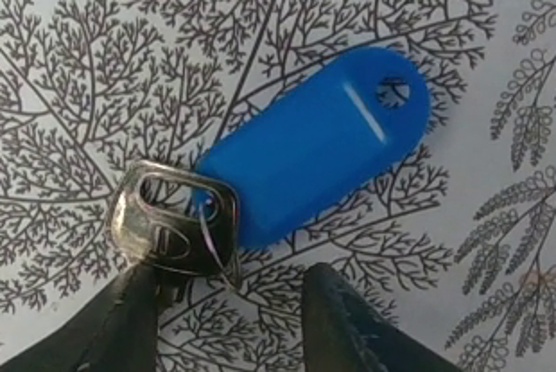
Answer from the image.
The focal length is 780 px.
Input: Length of the oval blue plastic tag (centimetres)? No need to be exact.
Output: Approximately 4 centimeters
Input: 1 centimeter: is the oval blue plastic tag wider than that? Answer yes or no.
Output: Yes
